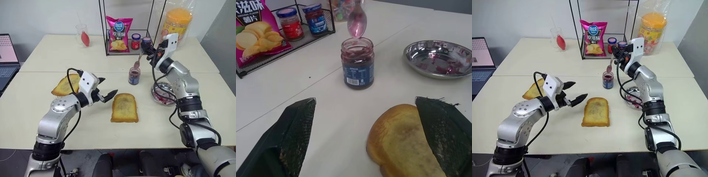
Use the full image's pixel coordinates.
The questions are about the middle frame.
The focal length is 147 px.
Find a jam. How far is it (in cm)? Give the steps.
Location: (357, 62)
Opposite edges: (357, 38), (357, 88)
Span in pixels = 88 - 38 = 50 px
Physical span ≈ 8.6 cm
Depth = focal length × physical span / span in pixels = 147 × 8.6 / 50 = 25.3 cm
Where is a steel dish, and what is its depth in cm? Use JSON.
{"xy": [439, 59], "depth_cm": 31.2}
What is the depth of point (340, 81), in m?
0.296
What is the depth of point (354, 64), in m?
0.233
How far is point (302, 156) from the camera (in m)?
0.076
